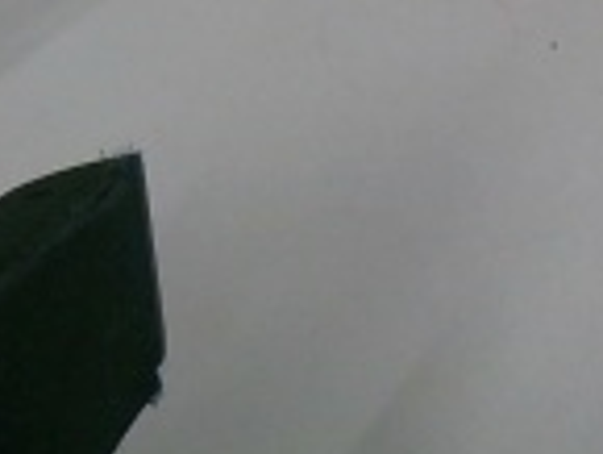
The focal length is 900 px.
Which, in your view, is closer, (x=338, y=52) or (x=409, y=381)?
(x=409, y=381)

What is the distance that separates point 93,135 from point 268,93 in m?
0.031

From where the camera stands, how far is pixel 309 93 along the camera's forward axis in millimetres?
170

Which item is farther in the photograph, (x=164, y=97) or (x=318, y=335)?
(x=164, y=97)

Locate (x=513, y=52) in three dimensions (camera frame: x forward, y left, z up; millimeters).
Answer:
(172, -41, 34)

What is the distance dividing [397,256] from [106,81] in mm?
65

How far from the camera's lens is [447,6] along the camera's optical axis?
180 millimetres

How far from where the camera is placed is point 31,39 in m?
0.182

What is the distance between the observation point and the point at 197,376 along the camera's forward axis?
0.144 meters

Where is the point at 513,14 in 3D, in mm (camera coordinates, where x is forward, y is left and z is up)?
(177, -43, 43)

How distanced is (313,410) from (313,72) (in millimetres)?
65

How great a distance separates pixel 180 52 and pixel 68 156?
0.094ft

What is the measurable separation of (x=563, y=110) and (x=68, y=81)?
9.1 cm

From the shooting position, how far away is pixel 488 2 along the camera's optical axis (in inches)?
7.08

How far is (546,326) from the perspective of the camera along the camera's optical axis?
0.142 meters

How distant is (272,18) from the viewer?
181mm

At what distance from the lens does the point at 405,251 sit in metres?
0.151

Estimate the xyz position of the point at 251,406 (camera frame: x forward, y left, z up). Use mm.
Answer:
(140, 6, -26)

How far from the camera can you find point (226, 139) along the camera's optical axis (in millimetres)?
166

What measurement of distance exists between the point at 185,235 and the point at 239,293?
1.4 cm
